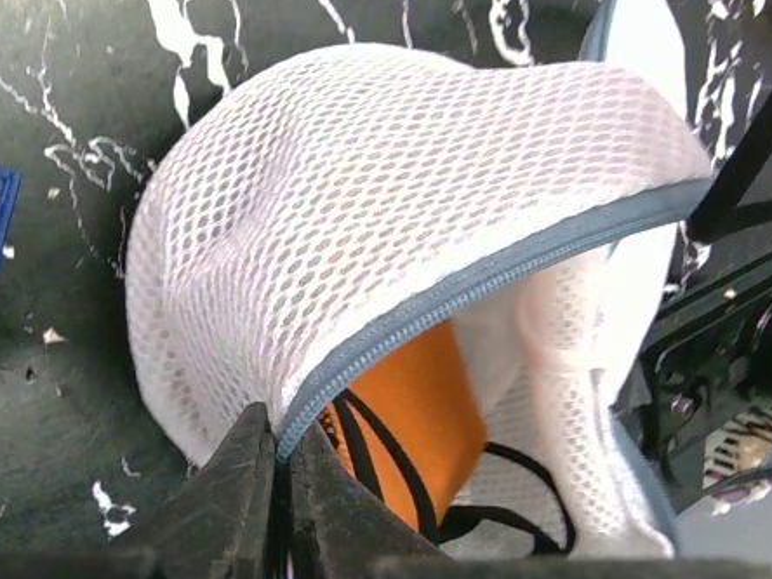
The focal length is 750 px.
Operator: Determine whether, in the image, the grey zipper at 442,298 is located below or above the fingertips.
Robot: above
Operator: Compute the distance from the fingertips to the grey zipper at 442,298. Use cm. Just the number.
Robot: 4.9
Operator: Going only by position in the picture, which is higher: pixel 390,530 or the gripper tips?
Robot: the gripper tips
